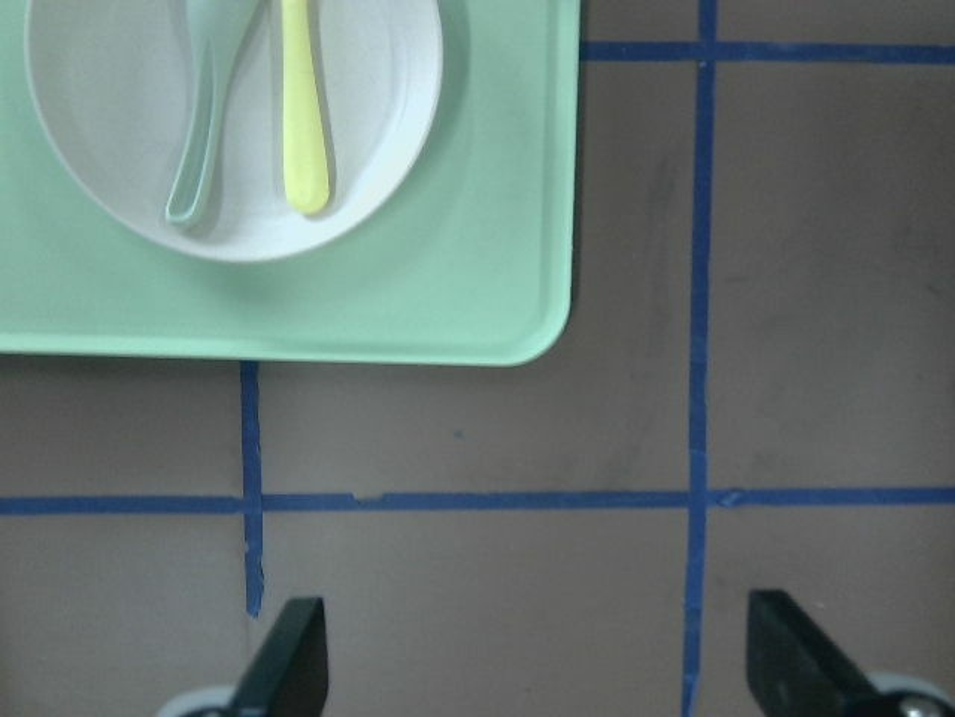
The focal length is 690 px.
With fingertips that can travel 60 centimeters in a straight line, would the gripper fail to reach the plate seen at (108, 60)?
1: Yes
2: No
2
Which vertical direction in the image leads the gripper toward the spoon seen at (200, 153)?
1: up
2: down
1
gripper close to the spoon seen at (200, 153): should it move right or left to back off?
1: right
2: left
1
fingertips past the spoon seen at (200, 153) after moving the gripper 10 centimeters forward?
1: No
2: Yes
1
